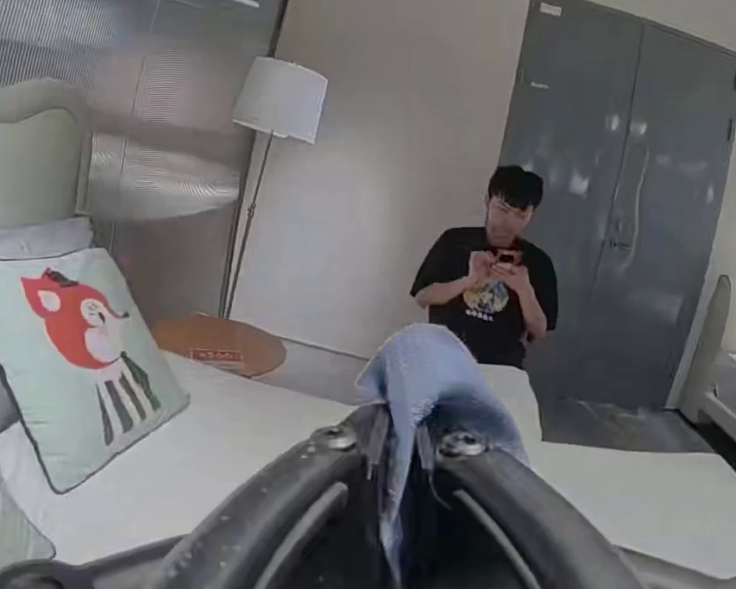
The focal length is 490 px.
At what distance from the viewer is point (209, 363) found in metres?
1.548

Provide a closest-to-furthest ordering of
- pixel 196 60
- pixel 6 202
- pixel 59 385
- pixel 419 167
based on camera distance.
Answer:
pixel 59 385, pixel 6 202, pixel 196 60, pixel 419 167

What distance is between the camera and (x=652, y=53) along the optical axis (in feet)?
7.520

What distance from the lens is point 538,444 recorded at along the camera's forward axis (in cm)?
120.9

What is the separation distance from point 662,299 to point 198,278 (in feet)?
8.590

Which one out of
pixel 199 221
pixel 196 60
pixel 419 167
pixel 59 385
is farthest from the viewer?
pixel 419 167

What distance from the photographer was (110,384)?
2.767 ft

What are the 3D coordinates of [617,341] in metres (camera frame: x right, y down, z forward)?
(1.487, 0.326, 2.720)

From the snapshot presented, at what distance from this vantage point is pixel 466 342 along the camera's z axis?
1653mm

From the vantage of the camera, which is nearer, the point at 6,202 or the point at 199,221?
the point at 6,202

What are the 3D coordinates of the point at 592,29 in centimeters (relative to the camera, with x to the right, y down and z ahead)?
(128.2, -148.6, 231.5)

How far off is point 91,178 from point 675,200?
9.547ft

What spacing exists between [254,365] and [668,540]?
51.07 inches

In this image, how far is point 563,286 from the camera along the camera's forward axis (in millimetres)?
2682

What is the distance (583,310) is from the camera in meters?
2.700

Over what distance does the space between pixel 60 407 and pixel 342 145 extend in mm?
2176

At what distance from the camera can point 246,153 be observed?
2.587m

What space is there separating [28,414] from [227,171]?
74.85 inches

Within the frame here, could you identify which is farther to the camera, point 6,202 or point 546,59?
point 546,59

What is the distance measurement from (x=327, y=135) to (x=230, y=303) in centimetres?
110.9

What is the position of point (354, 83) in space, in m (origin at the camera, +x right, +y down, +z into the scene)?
(-0.090, -1.163, 2.543)

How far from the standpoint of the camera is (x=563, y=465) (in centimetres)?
111.9
